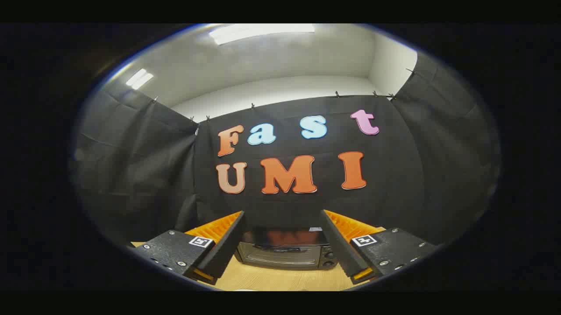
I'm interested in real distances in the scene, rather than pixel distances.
* **point-to-point distance the spot at column 232, row 190–the spot at column 253, row 167:** 11 inches
* **depth of the spot at column 232, row 190:** 42 inches
* **the spot at column 318, row 100 depth estimate:** 43 inches
